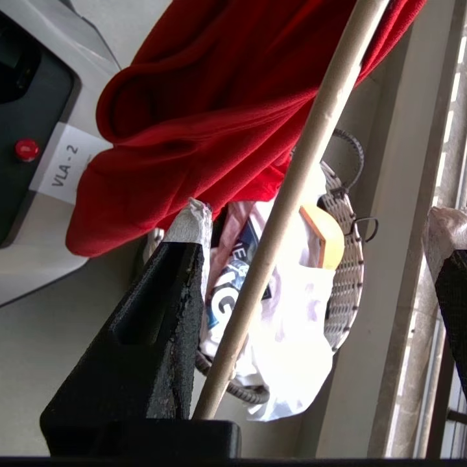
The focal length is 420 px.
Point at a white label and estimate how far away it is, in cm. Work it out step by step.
Position in the image: (74, 146)
Edges: (56, 198), (85, 131)
Size in the image = √((85 − 56)² + (198 − 131)²) = 73 px
Actual size ≈ 10.0 cm
Distance from the camera = focal length × actual size ÷ size in the image = 420 × 10.0 ÷ 73 = 57.5 cm
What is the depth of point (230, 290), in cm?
57.4
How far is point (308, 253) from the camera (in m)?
0.685
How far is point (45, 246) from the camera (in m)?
0.547
